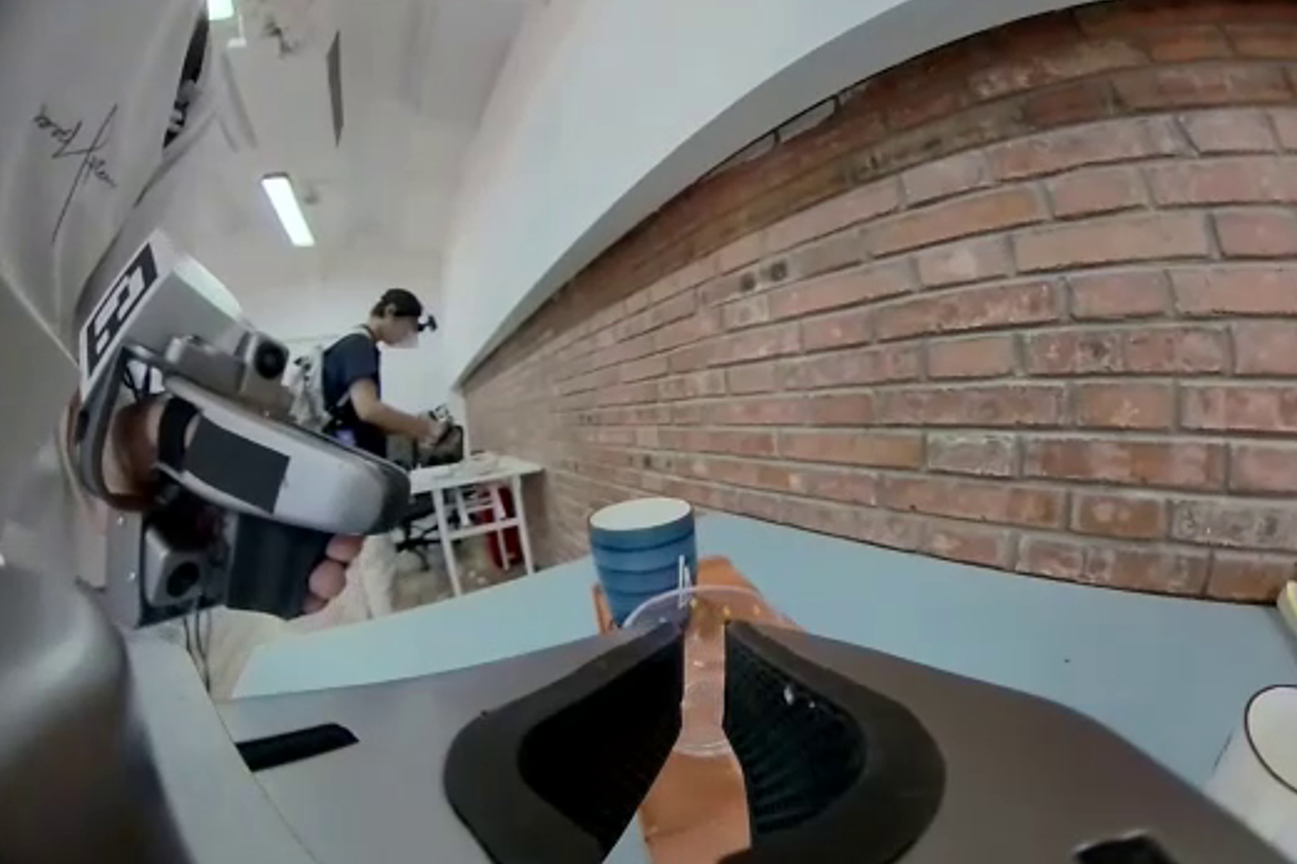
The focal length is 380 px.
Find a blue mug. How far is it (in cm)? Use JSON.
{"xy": [638, 551], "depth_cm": 23.3}
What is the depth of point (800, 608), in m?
0.39
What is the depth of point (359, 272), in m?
2.61
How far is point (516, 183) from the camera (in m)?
1.18
